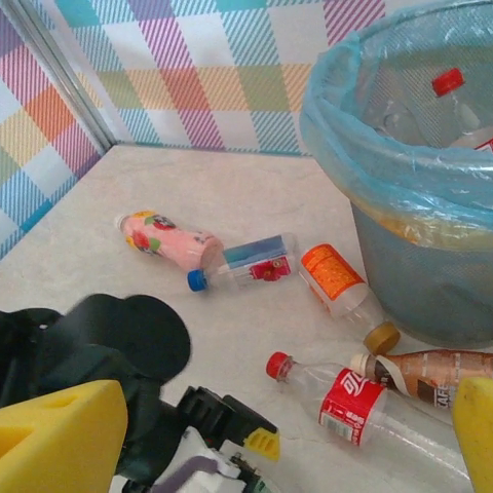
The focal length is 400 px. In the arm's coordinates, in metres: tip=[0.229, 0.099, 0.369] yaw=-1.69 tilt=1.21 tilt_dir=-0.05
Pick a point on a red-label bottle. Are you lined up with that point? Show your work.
Red-label bottle: pixel (358, 403)
Where the gripper would land if lowered straight down: below the picture
Gap right in the picture ~ 0.012 m
Gap up in the picture ~ 0.113 m
Picture right, in the arm's axes = (cos(yaw), sin(yaw)) = (cos(-1.69), sin(-1.69)) = (-0.119, -0.993)
Picture up, in the arm's axes = (-sin(yaw), cos(yaw)) = (0.993, -0.119)
Move = gap right * picture right + gap up * picture up = 0.012 * (-0.119, -0.993) + 0.113 * (0.993, -0.119) = (0.111, -0.025) m
New position = tip + move = (0.229, 0.099) + (0.111, -0.025) = (0.340, 0.074) m
Length of the move = sqrt(0.111**2 + (-0.025)**2) = 0.114 m
Lined up (within 0.02 m)? 0.114 >= 0.02, so no
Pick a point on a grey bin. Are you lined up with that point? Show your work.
Grey bin: pixel (451, 277)
Where the gripper would land if lowered straight down: below the picture
Gap right in the picture ~ 0.110 m
Gap up in the picture ~ 0.189 m
Picture right, in the arm's axes = (cos(yaw), sin(yaw)) = (cos(-1.69), sin(-1.69)) = (-0.119, -0.993)
Picture up, in the arm's axes = (-sin(yaw), cos(yaw)) = (0.993, -0.119)
Move = gap right * picture right + gap up * picture up = 0.110 * (-0.119, -0.993) + 0.189 * (0.993, -0.119) = (0.175, -0.132) m
New position = tip + move = (0.229, 0.099) + (0.175, -0.132) = (0.404, -0.033) m
Length of the move = sqrt(0.175**2 + (-0.132)**2) = 0.219 m
Lined up (within 0.02 m)? 0.219 >= 0.02, so no
